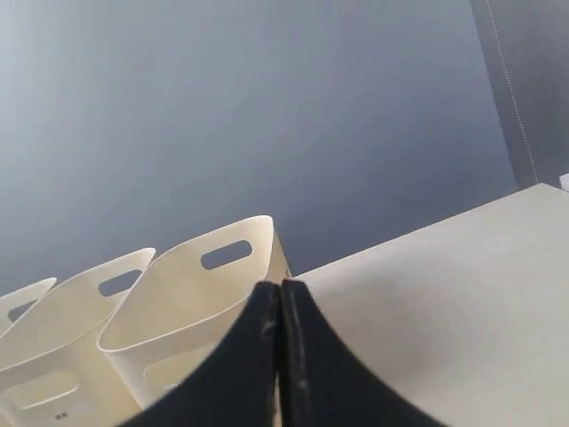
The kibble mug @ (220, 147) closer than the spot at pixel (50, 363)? no kibble mug visible
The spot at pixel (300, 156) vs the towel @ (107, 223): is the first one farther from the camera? not in view
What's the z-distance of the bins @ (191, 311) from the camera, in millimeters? about 596 mm
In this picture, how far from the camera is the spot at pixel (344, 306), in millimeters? about 572 mm
